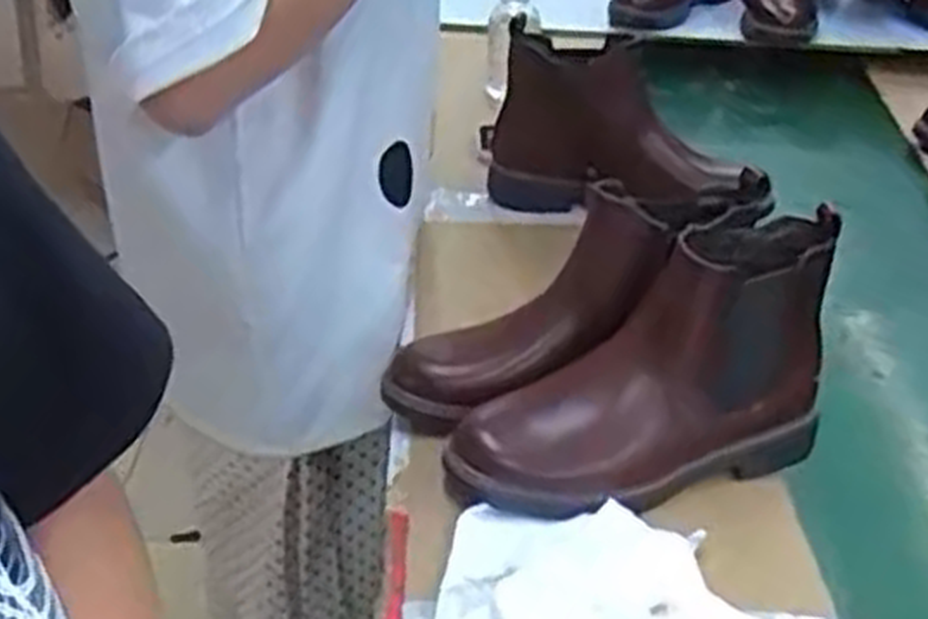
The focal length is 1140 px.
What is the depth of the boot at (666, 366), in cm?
70.5
